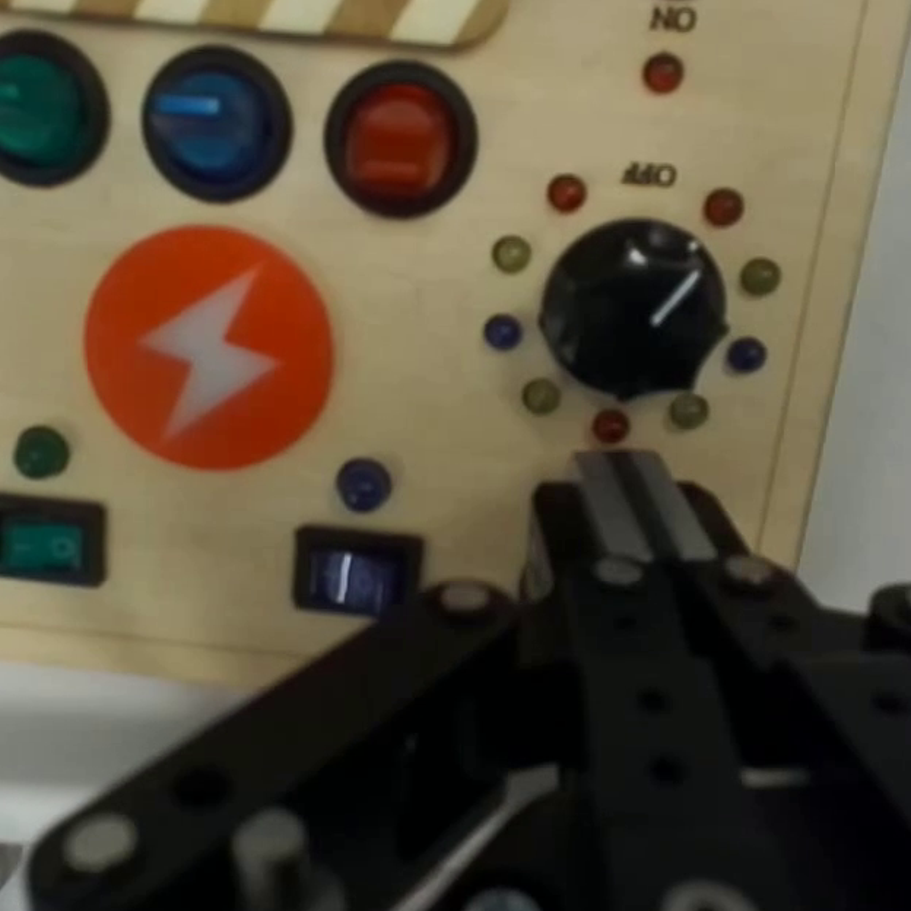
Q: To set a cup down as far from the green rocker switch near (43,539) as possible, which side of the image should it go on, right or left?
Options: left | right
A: right
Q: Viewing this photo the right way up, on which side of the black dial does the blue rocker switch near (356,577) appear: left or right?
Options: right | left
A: left
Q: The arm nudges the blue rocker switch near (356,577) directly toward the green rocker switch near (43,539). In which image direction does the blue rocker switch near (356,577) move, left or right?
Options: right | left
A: left
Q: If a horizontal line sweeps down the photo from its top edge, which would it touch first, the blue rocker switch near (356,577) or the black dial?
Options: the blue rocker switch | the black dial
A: the black dial
